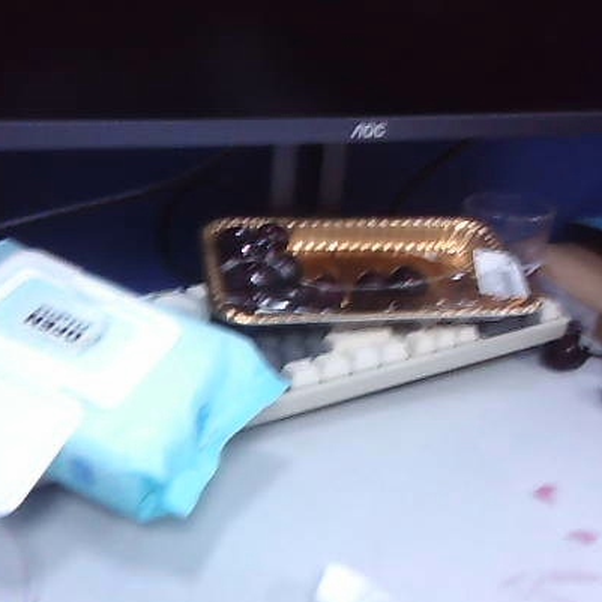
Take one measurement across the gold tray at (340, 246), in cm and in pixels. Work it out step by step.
Real size: about 20.4 cm
Edge pixels: (204, 270), (475, 270)
Size in the image = 475 - 204 = 271 px
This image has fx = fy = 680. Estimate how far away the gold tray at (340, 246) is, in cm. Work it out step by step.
Depth = focal length * real size / size in the image = 680 * 20.4 / 271 = 51.2 cm
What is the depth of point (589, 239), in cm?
69.8
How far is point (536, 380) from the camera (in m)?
0.520
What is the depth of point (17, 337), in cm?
36.6
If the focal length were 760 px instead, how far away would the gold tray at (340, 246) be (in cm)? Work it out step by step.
Depth = focal length * real size / size in the image = 760 * 20.4 / 271 = 57.2 cm
